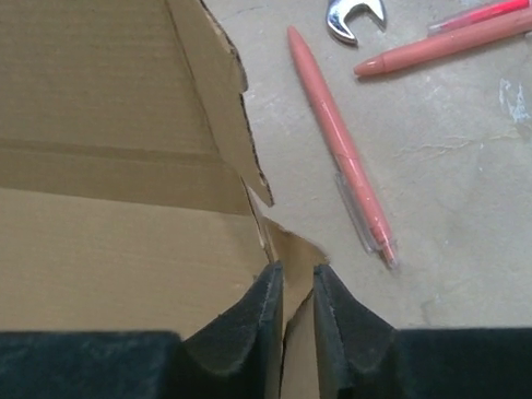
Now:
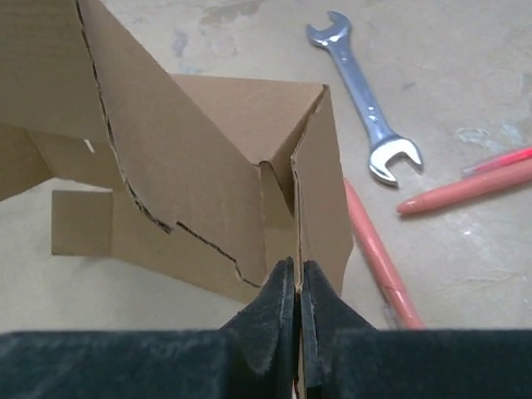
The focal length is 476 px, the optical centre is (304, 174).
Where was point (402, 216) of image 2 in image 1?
[360, 79]
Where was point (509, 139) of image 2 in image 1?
out of view
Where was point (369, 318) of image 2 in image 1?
[321, 186]
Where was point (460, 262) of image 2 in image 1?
[417, 129]
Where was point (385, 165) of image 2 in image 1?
[344, 20]
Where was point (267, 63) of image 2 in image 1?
out of view
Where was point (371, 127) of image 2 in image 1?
out of view
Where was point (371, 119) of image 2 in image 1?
out of view
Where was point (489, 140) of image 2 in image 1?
out of view
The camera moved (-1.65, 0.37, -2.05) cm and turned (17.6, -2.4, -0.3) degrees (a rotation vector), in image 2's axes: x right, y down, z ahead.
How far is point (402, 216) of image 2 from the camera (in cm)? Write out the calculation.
In image 1: (360, 79)
Lens distortion: small
With the camera's turn undone = (360, 79) rotated by (-17.6, 2.4, 0.3) degrees = (380, 227)
Shift in x = 380 - 402 = -22 px
Pixels from centre = 380 - 304 = 76 px
Depth = (focal length · move right - pixels from centre · move ahead) / shift = (476 · (-1.65) - 76 · (-2.05)) / (-22) = (-785.4 - (-155.8)) / (-22) = -629.6 / (-22) = 28.6 cm
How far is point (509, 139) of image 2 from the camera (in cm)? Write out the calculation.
In image 1: out of view, so can't triangulate
Depth ≈ 29.6 cm
